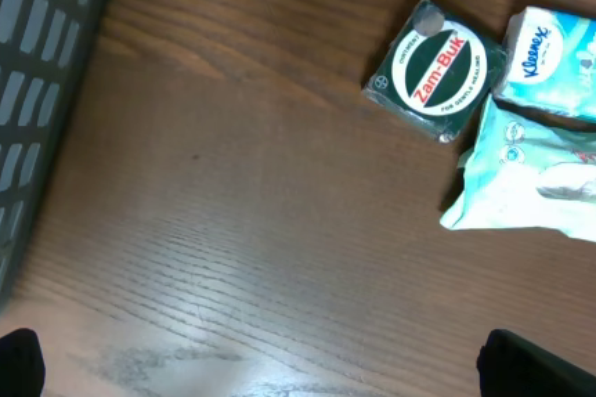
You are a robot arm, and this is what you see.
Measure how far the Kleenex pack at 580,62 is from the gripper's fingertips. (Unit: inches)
Approx. 10.7 inches
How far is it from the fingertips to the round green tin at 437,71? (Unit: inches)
Approx. 9.1 inches
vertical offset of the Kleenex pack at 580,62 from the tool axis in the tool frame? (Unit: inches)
Up by 1.2 inches
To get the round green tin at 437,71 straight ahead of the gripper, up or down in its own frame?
Up
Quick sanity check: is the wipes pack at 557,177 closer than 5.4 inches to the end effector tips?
No
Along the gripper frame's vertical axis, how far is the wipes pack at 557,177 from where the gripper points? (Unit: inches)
Down by 1.2 inches
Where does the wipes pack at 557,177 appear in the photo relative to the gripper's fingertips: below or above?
Above
